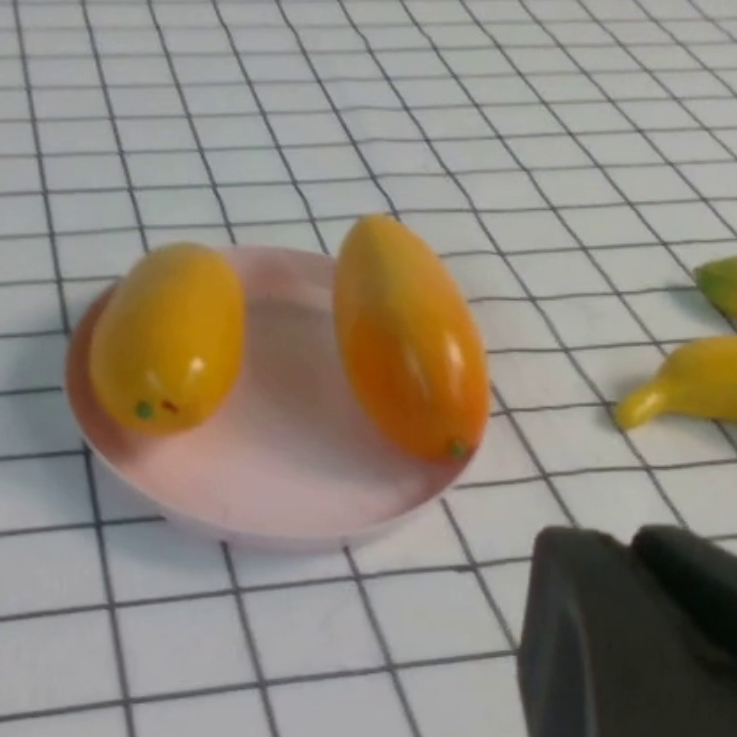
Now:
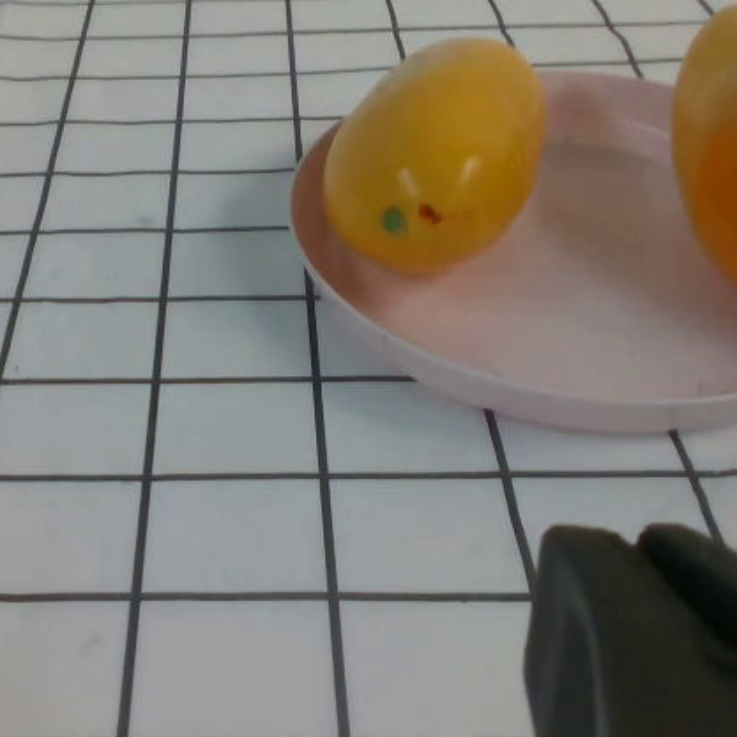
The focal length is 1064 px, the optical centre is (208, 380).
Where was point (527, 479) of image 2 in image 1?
[252, 593]
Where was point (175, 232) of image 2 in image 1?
out of view
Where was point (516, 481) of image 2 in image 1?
[245, 595]
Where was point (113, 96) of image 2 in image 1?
out of view
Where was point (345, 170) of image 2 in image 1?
[109, 368]
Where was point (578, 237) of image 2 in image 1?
[278, 386]
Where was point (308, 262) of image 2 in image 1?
[83, 432]
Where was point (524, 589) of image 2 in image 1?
[253, 679]
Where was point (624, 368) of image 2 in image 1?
[311, 496]
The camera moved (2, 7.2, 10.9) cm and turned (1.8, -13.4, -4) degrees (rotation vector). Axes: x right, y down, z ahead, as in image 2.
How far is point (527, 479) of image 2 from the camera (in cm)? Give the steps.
In image 1: (252, 593)
Lens distortion: small
Corrected for the turn = (252, 593) rotated by (-1.8, 13.4, 4) degrees = (492, 648)
Parallax in y = 648 − 479 = 169 px
Pixels from centre = 648 − 380 = 268 px
Depth = (focal length × move down − pixels from centre × move ahead) ÷ parallax = (1064 × 7.2 − 268 × 10.9) ÷ 169 = (7660.8 − 2921.2) ÷ 169 = 4739.6 ÷ 169 = 28.0 cm
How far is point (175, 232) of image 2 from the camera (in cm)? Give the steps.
In image 1: out of view, so can't triangulate
Estimated depth ≈ 37.8 cm
